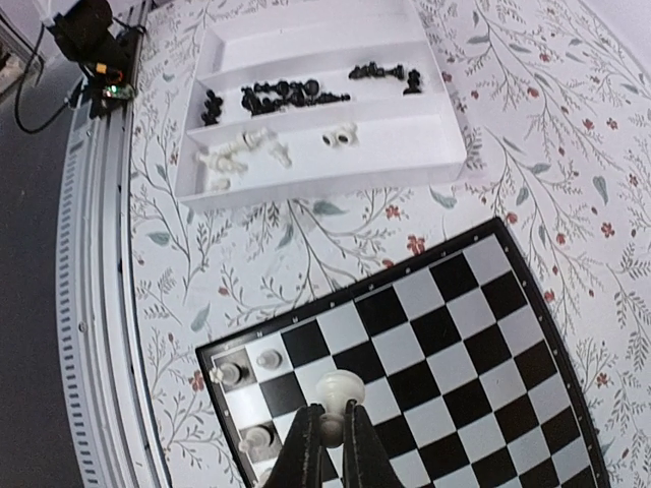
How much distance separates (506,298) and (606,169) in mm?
199

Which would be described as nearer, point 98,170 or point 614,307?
point 614,307

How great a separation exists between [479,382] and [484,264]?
9.3cm

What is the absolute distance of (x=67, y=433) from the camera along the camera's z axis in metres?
0.276

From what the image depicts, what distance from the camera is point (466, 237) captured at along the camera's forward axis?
0.268 metres

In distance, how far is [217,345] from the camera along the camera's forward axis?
0.892 ft

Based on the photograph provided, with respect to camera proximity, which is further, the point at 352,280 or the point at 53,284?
the point at 53,284

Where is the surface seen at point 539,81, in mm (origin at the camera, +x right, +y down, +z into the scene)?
(246, -186, 322)

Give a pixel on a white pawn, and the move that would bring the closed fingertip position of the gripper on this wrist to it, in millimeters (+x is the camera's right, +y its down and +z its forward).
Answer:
[339, 391], offset (2, -8, 2)

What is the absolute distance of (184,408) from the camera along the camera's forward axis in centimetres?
27.3

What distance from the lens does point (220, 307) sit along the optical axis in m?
0.297

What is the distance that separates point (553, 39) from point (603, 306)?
34.8cm

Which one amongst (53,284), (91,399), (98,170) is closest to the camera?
(91,399)

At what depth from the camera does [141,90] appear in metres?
0.410

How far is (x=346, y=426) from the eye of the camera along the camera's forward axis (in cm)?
8.2

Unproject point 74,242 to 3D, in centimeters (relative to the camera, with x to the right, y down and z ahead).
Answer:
(-30.8, 0.1, 34.7)

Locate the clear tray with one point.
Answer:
(387, 153)

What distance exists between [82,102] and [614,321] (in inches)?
29.46

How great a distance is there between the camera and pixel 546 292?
0.844ft
